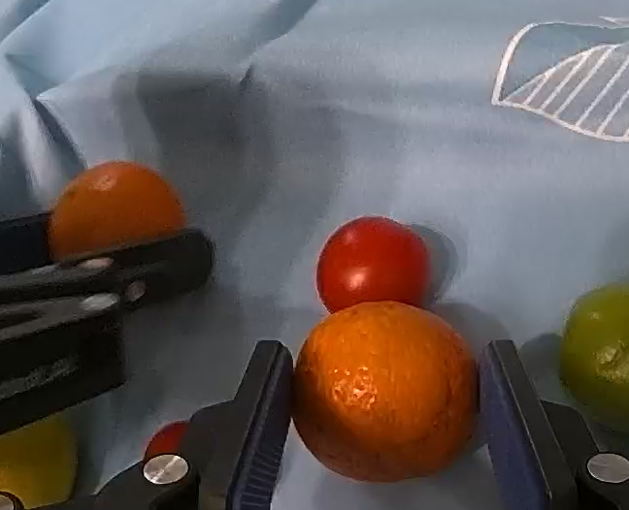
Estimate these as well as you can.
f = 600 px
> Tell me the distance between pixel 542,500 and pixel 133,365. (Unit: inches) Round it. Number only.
6
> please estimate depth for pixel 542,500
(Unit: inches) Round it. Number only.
3
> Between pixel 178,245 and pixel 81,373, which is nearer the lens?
pixel 81,373
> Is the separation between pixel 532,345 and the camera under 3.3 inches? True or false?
False
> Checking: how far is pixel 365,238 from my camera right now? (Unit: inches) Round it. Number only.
6
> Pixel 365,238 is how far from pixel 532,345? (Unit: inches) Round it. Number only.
2
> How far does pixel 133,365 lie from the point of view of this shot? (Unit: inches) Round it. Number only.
7
